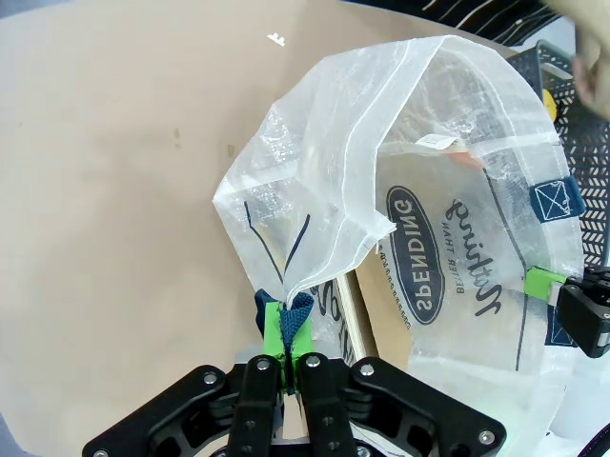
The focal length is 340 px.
The distance from the camera to the point at x=463, y=415 is 8 centimeters.
The distance of the point at x=167, y=347 from the point at x=463, y=415 is about 35 centimeters.
Seen from the camera, the point at x=167, y=347 lies at a depth of 35 centimeters.
Along the camera's viewing axis, the point at x=39, y=91 is 26 centimeters out.
In camera coordinates, the point at x=41, y=343 has a depth of 30 centimeters.
The range from the camera to the point at x=225, y=322 is 37 centimeters.
Measured from the camera, the point at x=30, y=391 is 30 centimeters away.
The point at x=81, y=42 appears at a camera distance of 27 centimeters.
